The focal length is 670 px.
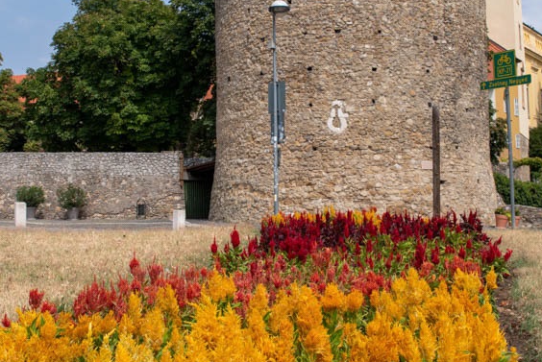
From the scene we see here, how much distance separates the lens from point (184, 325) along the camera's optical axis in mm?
3810

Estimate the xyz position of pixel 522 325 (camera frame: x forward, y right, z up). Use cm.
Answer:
(531, 199, -113)

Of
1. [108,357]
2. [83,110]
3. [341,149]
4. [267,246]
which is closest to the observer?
[108,357]

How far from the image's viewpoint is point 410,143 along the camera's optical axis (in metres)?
19.6

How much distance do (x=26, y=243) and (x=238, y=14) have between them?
13752mm

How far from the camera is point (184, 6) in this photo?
27.2 meters

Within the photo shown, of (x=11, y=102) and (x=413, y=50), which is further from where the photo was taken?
(x=11, y=102)

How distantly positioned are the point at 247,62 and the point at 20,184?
10.7 meters

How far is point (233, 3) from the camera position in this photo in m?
21.3

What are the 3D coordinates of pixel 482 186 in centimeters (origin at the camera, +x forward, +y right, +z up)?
(2155, 683, -17)

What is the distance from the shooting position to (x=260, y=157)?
20.5 m

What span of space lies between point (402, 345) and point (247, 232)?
32.4 feet

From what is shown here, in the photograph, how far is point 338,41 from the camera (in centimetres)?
1981

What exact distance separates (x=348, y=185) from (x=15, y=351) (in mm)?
17054

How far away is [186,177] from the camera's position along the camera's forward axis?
28.1m

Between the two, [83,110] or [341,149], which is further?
[83,110]

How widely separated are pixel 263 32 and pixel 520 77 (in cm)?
788

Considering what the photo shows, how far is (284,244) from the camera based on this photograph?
7001 millimetres

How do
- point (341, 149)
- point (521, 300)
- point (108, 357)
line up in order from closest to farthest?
point (108, 357) → point (521, 300) → point (341, 149)

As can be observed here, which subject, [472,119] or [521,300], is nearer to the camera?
[521,300]

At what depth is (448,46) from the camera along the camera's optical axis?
20.6 m

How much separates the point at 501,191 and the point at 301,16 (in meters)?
13.0

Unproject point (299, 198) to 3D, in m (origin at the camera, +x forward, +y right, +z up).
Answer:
(19.84, 0.84, -0.50)
